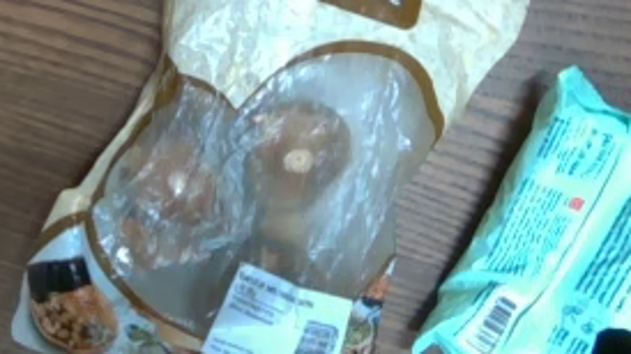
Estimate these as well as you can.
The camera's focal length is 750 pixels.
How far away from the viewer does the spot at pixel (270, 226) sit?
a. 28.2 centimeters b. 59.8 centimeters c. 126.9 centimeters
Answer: a.
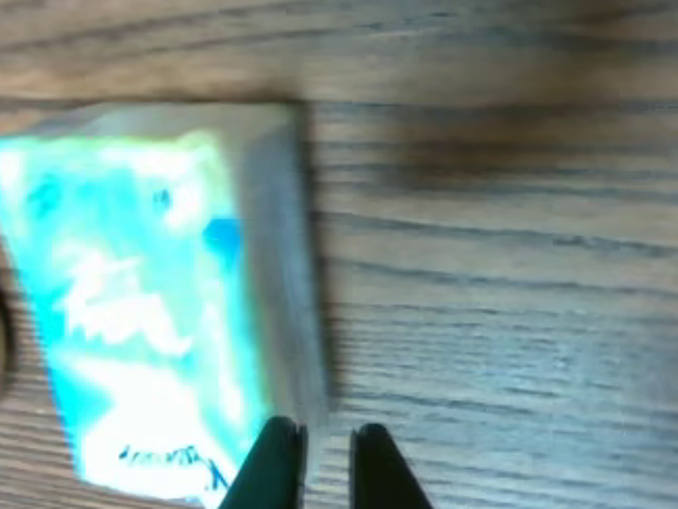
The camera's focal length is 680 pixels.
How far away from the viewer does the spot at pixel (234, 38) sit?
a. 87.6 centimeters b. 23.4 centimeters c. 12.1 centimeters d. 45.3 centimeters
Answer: c.
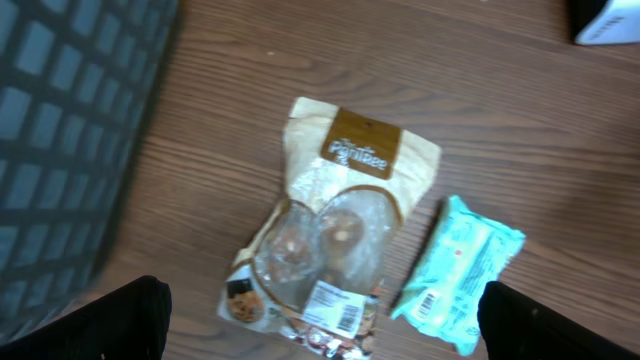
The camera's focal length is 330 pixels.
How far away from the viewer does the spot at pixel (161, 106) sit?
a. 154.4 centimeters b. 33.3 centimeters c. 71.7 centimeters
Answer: b.
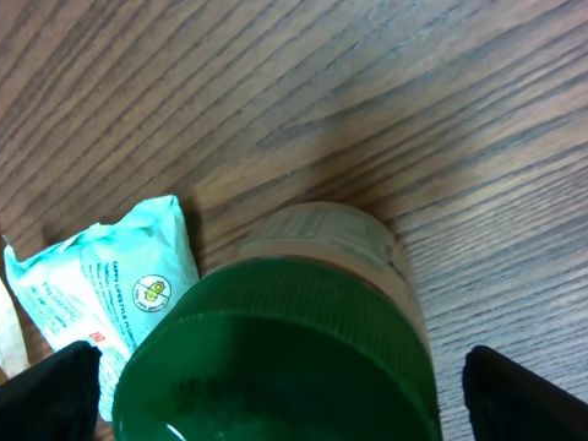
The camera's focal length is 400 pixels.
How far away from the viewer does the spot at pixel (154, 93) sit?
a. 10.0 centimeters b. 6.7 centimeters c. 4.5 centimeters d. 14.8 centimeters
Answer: d.
